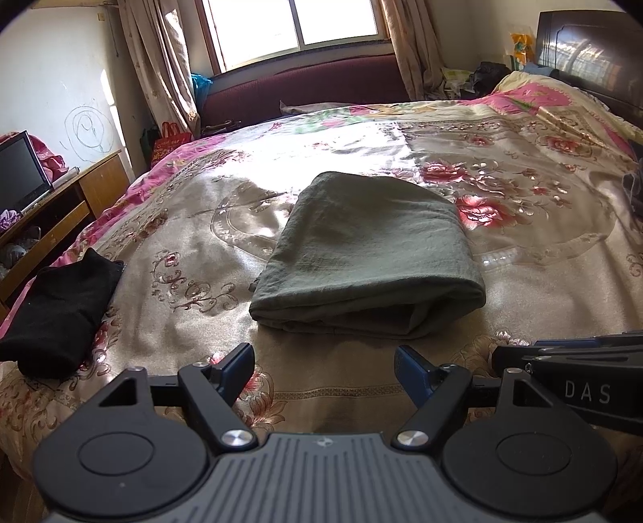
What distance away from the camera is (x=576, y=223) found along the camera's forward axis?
11.93 inches

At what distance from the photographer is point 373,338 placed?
22.0cm

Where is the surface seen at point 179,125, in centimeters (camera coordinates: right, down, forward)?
(-111.5, -118.9, 193.2)

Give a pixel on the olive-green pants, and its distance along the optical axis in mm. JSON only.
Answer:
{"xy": [370, 258], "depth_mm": 261}

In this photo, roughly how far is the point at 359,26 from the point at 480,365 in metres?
2.66

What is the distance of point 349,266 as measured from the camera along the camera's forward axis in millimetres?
257

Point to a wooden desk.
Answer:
(60, 217)

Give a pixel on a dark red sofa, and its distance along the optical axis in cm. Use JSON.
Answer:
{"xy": [306, 89], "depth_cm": 192.3}

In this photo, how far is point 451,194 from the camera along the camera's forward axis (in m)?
0.41

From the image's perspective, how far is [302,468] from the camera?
0.05 m

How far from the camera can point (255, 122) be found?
201.0 centimetres

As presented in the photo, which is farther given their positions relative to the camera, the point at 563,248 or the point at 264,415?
the point at 563,248

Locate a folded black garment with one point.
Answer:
[60, 314]

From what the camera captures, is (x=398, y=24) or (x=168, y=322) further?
(x=398, y=24)

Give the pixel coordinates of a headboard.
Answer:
[591,52]

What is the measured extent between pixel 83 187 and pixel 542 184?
163.3 cm

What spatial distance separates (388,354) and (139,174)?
2.57m

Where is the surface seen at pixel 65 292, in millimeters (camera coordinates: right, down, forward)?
(-422, 22, 357)

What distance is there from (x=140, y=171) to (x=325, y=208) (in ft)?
8.06

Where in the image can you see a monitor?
(20,173)

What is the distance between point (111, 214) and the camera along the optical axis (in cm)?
71.6

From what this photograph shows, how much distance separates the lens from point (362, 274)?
232 millimetres
